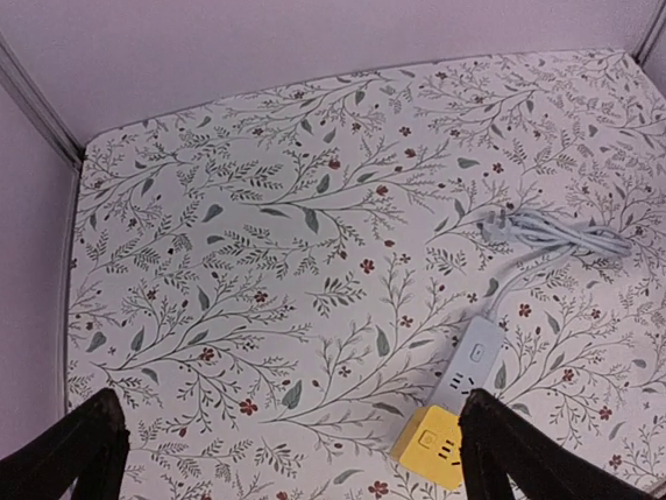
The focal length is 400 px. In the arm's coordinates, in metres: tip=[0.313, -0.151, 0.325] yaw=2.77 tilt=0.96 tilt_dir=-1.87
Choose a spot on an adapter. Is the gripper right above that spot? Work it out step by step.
Adapter: pixel (472, 363)
Spot straight below the gripper: (322, 421)
Gap right in the image ≈ 0.154 m
Gap up in the image ≈ 0.048 m
Image right, in the arm's axes = (cos(yaw), sin(yaw)) = (cos(2.77), sin(2.77)) = (-0.932, 0.363)
Image up, in the arm's axes = (-sin(yaw), cos(yaw)) = (-0.363, -0.932)
Move = gap right * image right + gap up * image up = 0.154 * (-0.932, 0.363) + 0.048 * (-0.363, -0.932) = (-0.161, 0.011) m
Target = tip + move = (0.313, -0.151) + (-0.161, 0.011) = (0.152, -0.140) m
Distance to move = sqrt((-0.161)^2 + 0.011^2) = 0.161 m
Lined up (within 0.02 m)? 0.161 >= 0.02, so no
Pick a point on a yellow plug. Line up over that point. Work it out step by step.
Yellow plug: pixel (427, 446)
Spot straight below the gripper: (322, 421)
Gap right in the image ≈ 0.088 m
Gap up in the image ≈ -0.028 m
Image right, in the arm's axes = (cos(yaw), sin(yaw)) = (cos(2.77), sin(2.77)) = (-0.932, 0.363)
Image up, in the arm's axes = (-sin(yaw), cos(yaw)) = (-0.363, -0.932)
Move = gap right * image right + gap up * image up = 0.088 * (-0.932, 0.363) + (-0.028) * (-0.363, -0.932) = (-0.072, 0.058) m
Target = tip + move = (0.313, -0.151) + (-0.072, 0.058) = (0.241, -0.093) m
Distance to move = sqrt((-0.072)^2 + 0.058^2) = 0.092 m
Lined up already (within 0.02 m)? 0.092 >= 0.02, so no
